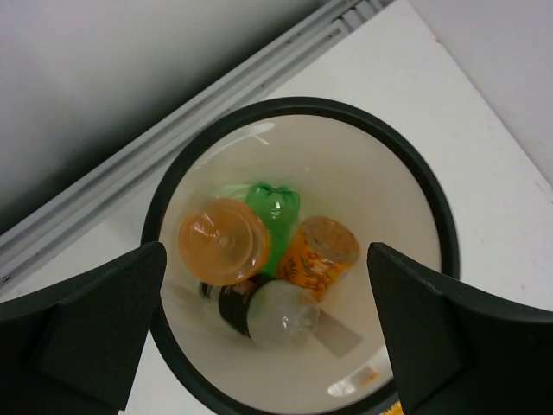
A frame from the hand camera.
If we only count the gripper's forward direction, how far is the shorter orange-topped bottle near (223, 238) from the fingertips? Answer: ~5.4 cm
Need the left-right offset of the shorter orange-topped bottle near (223, 238) wrt the fingertips. Answer: 3.3 cm left
